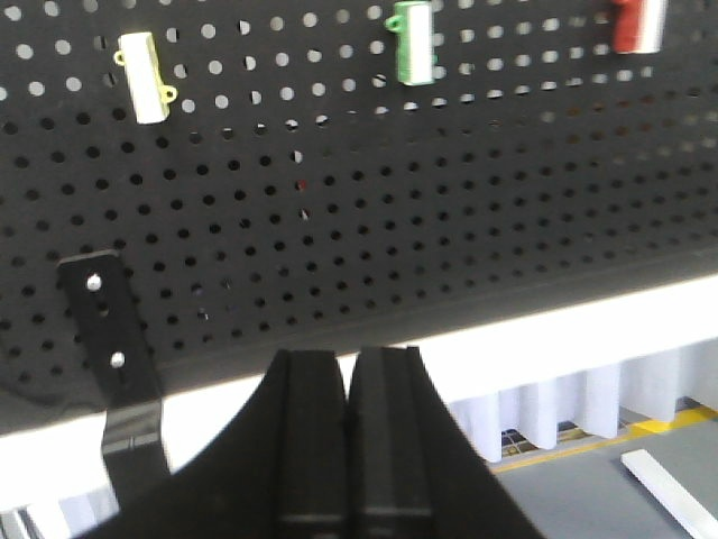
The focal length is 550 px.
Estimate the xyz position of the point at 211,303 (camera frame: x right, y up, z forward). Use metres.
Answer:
(-0.074, -0.032, 0.306)

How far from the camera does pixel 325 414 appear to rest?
8.8 centimetres

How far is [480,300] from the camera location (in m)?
0.347

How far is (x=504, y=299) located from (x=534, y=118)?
0.112 meters

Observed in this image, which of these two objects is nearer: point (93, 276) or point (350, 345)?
point (93, 276)

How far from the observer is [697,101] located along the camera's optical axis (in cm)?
33.4

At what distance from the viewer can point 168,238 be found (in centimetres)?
28.8

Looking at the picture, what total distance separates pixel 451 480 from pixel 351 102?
237mm

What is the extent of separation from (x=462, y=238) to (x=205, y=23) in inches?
7.12

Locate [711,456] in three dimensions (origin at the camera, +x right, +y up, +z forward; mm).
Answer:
(855, -493, 1300)

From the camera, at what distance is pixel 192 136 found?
277mm

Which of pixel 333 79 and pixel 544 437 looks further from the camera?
pixel 544 437

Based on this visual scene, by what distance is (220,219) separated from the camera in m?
0.291

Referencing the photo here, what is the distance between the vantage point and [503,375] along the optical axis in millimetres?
338

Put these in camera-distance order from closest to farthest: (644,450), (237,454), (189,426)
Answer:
1. (237,454)
2. (189,426)
3. (644,450)

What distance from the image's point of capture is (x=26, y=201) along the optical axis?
26.7 cm

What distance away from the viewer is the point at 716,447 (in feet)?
4.342

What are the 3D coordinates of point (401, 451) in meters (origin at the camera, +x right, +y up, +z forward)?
(0.008, -0.030, 0.080)

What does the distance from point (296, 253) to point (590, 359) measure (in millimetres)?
197

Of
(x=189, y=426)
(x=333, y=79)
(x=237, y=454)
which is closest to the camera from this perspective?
(x=237, y=454)

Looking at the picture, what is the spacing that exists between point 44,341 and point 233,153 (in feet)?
0.463

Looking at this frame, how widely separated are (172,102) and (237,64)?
0.036 m

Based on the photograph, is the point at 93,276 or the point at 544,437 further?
the point at 544,437
